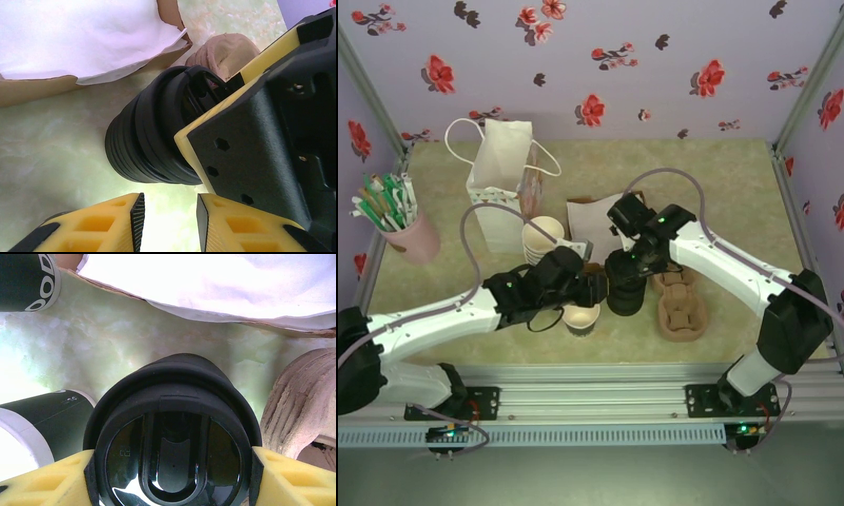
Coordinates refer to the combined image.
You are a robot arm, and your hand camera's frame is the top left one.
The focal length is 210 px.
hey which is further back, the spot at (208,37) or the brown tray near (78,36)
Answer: spot at (208,37)
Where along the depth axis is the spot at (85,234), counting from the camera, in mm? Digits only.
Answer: 58
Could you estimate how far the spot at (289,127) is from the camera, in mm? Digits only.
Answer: 63
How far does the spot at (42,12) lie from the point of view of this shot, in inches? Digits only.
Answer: 7.4
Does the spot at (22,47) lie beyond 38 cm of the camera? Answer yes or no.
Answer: no
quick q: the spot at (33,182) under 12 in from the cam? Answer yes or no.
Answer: yes
